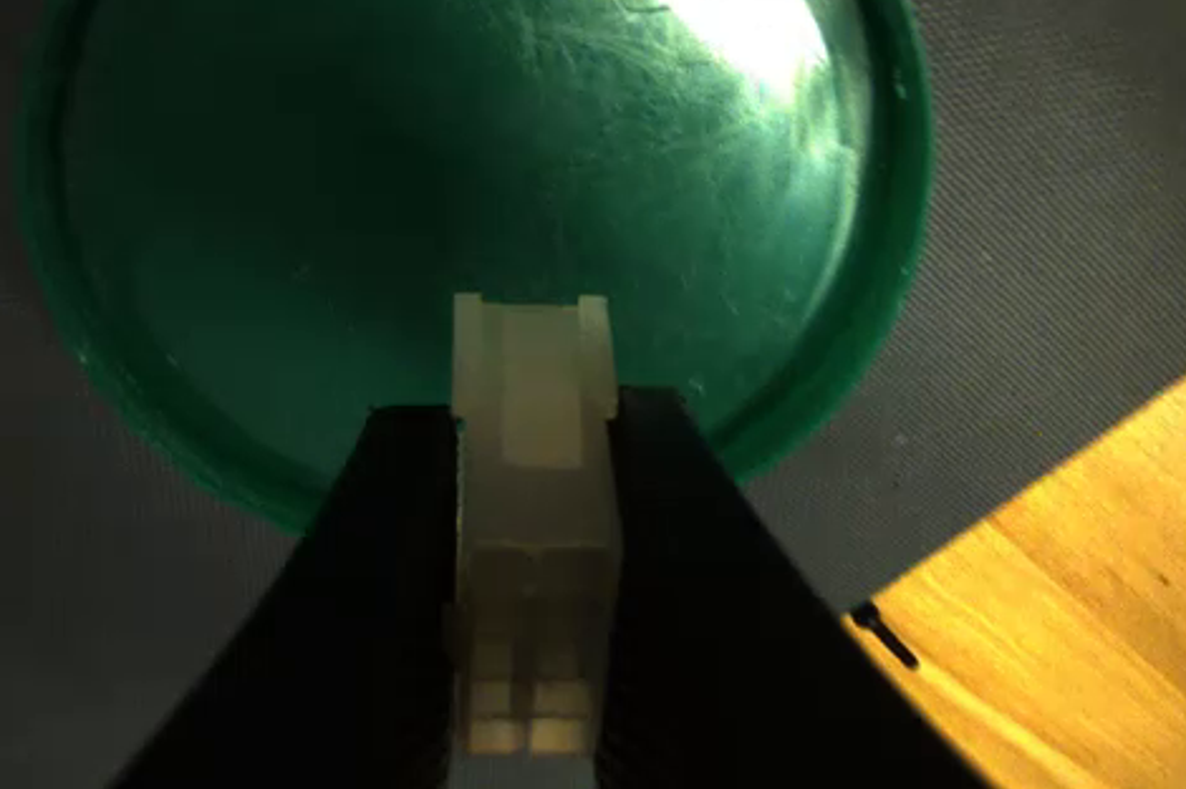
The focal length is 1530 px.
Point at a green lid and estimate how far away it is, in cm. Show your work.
Position in the image: (498, 11)
Opposite edges: (22, 166), (922, 60)
Apparent size = √((922 − 22)² + (166 − 60)²) = 906 px
Physical size ≈ 9.9 cm
Depth = focal length × physical size ÷ apparent size = 1530 × 9.9 ÷ 906 = 16.7 cm
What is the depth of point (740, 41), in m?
0.168
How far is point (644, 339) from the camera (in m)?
0.181
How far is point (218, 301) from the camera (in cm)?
17.7
